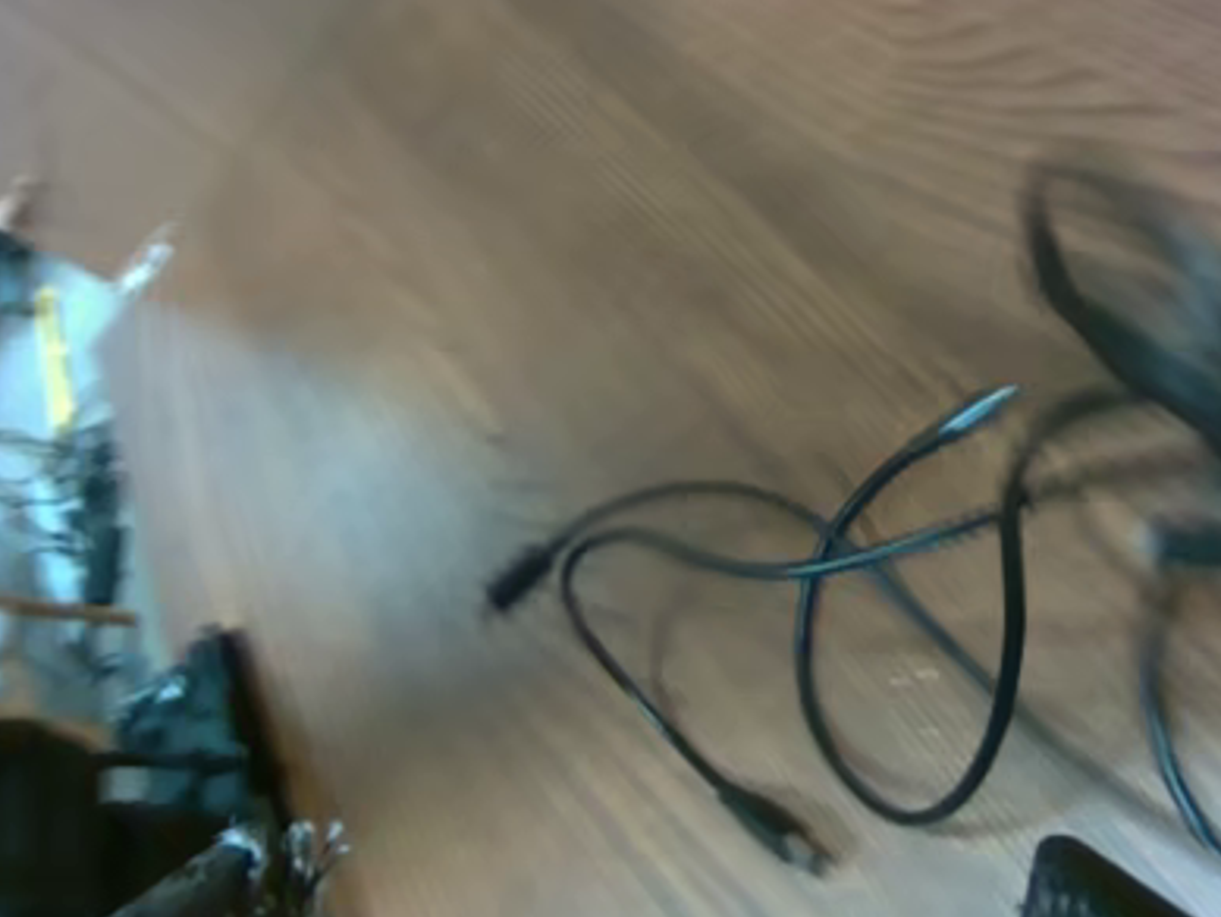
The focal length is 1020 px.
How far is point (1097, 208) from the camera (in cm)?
37.6
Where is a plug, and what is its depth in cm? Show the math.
Position in the image: (761, 814)
Edges: (737, 789), (823, 876)
Apparent size = sqrt((823 - 737)^2 + (876 - 789)^2) = 122 px
Real size: about 4.4 cm
Depth = focal length * real size / apparent size = 1020 * 4.4 / 122 = 36.8 cm
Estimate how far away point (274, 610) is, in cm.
57.7
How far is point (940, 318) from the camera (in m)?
0.40
